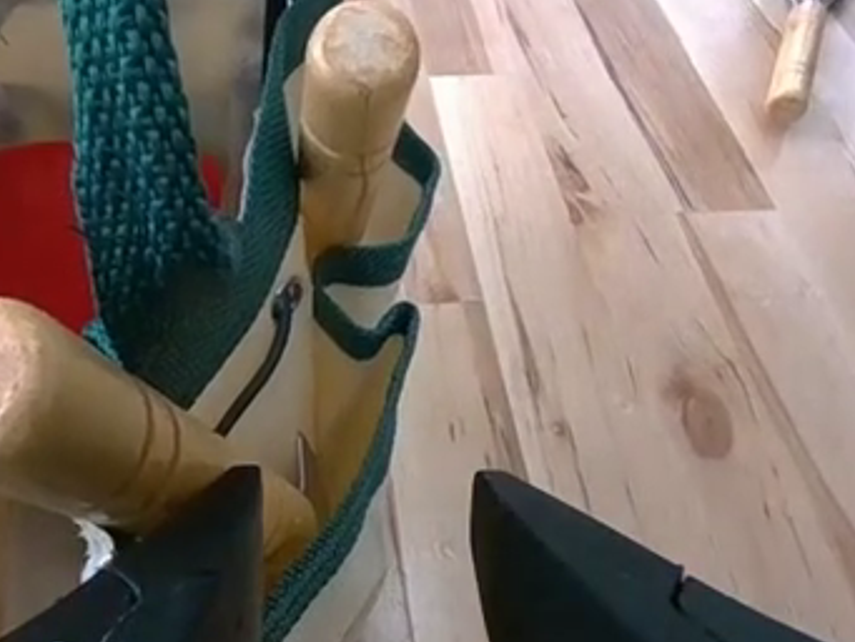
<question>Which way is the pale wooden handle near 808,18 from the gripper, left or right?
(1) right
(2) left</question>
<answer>1</answer>
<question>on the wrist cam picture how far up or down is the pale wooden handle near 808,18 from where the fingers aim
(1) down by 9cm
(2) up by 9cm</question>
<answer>2</answer>
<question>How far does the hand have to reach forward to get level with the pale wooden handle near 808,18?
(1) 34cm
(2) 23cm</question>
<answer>1</answer>
